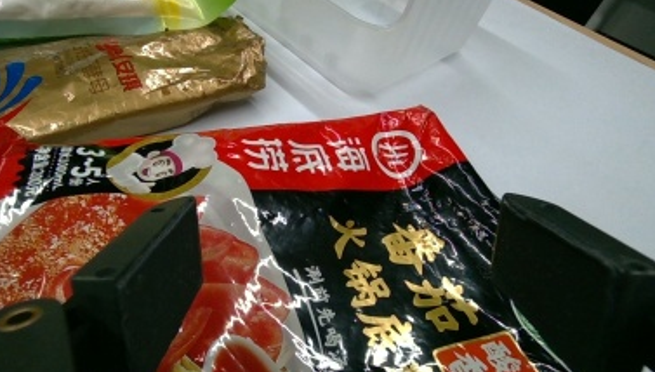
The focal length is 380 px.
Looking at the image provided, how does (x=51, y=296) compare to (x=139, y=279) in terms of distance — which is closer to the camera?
(x=139, y=279)

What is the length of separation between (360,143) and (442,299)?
79 millimetres

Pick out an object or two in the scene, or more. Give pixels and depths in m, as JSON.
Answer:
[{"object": "red-black packet", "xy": [339, 240], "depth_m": 0.150}]

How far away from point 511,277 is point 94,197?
5.08 inches

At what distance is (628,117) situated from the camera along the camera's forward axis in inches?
11.29

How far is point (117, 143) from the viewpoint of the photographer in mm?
151

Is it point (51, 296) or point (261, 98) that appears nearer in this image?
point (51, 296)

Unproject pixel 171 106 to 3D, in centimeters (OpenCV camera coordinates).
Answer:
(-8.0, -4.1, 19.1)

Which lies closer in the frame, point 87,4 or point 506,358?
point 506,358

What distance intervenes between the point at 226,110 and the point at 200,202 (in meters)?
0.10

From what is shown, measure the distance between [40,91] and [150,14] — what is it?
0.08 metres

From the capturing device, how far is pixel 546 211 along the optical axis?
0.282ft

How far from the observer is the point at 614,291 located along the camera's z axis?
6.4cm

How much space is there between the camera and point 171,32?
0.713 feet

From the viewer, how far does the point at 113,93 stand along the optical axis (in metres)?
0.18

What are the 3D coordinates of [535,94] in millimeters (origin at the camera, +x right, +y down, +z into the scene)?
(156, -68, 286)

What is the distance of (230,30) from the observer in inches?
9.06

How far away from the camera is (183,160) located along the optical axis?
0.483 feet
